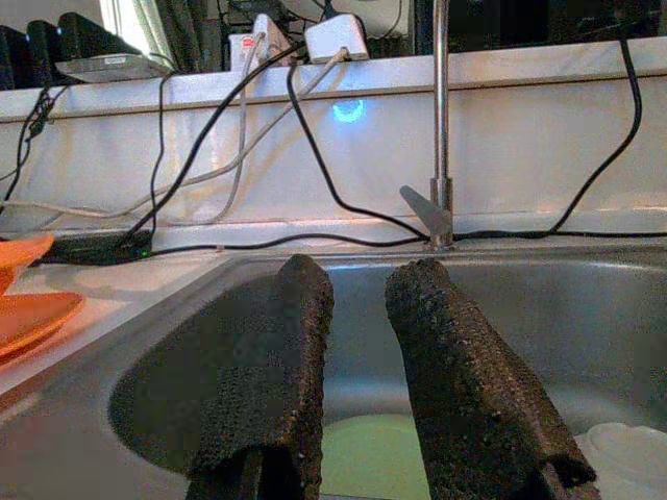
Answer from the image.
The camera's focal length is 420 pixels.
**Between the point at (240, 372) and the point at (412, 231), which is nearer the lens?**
the point at (240, 372)

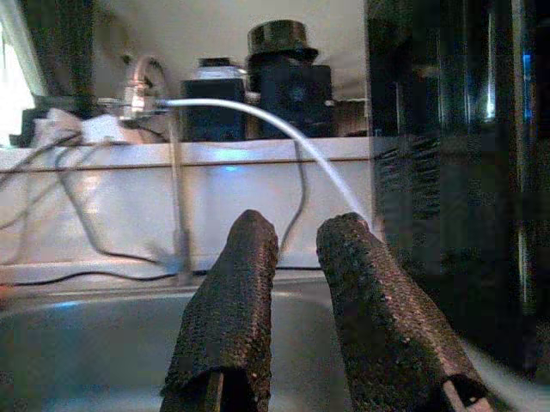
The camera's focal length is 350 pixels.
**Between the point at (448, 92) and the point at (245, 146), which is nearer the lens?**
the point at (448, 92)

